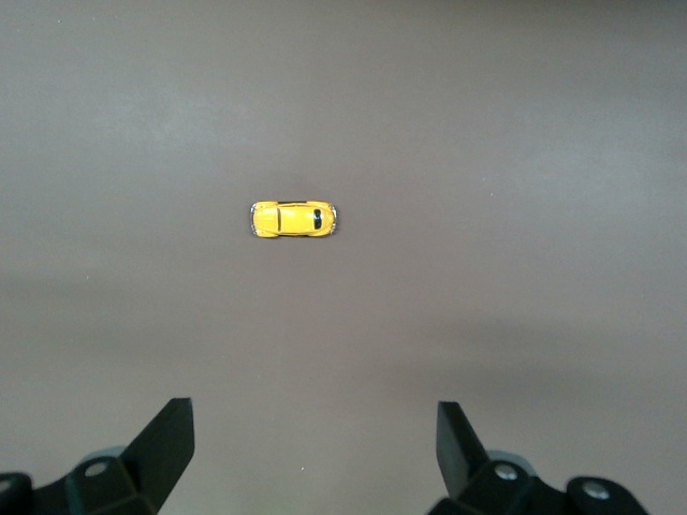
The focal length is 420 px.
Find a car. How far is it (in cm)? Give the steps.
Location: (295, 219)
Endpoints: (251, 219), (336, 219)
Span in pixels = 336 − 251 = 85 px
Actual span ≈ 11.1 cm
Depth = focal length × actual span ÷ span in pixels = 420 × 11.1 ÷ 85 = 54.8 cm
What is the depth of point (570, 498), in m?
0.097
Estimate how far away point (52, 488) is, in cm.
10.6
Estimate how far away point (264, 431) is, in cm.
60.2
